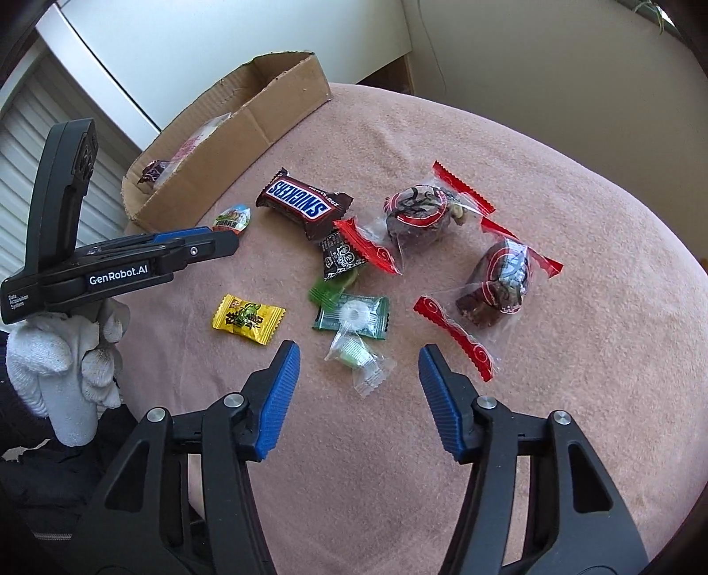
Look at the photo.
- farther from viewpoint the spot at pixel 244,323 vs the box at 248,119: The box at 248,119.
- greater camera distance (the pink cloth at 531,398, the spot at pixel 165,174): The spot at pixel 165,174.
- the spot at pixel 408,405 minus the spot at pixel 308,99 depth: -11.4 centimetres.
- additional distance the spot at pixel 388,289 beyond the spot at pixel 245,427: 9.7 centimetres.
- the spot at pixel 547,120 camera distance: 42.3 centimetres.
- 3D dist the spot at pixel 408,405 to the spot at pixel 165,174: 33.3 centimetres.
